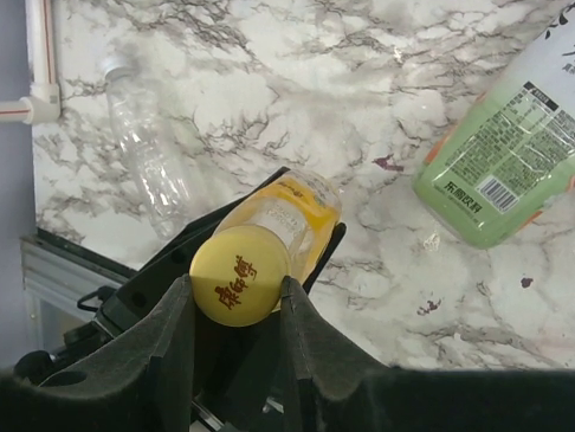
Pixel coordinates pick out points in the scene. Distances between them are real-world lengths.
The point at (21,144) and the point at (557,284) are seventy-one centimetres apart.
The range from the camera to the point at (340,337) is nine centimetres.
The depth of the point at (21,144) exceeds that of the point at (76,40) by twelve centimetres.
The segment joining the point at (76,40) and the point at (38,232) has a length of thirty-one centimetres.
The point at (548,192) appears at a camera distance of thirty centimetres.
The distance between the lens and the point at (557,284) is thirty-seven centimetres.
The camera is separated from the point at (38,232) by seventy-one centimetres.
The distance from the camera to the point at (367,154) comes out to forty-two centimetres.
